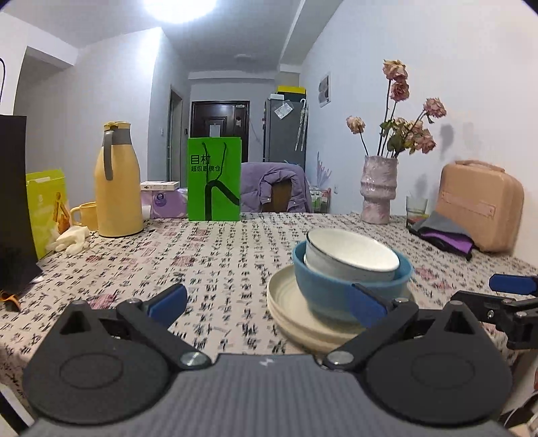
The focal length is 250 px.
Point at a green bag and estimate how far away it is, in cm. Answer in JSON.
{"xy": [214, 160], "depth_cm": 78.9}
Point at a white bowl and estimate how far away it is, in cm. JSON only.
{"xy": [344, 264], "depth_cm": 23.8}
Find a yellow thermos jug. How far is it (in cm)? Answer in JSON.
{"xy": [116, 173], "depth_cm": 57.3}
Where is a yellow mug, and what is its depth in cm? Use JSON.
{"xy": [86, 210], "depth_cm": 64.5}
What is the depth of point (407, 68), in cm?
102.3
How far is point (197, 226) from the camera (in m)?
0.752
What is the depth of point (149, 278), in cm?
40.8
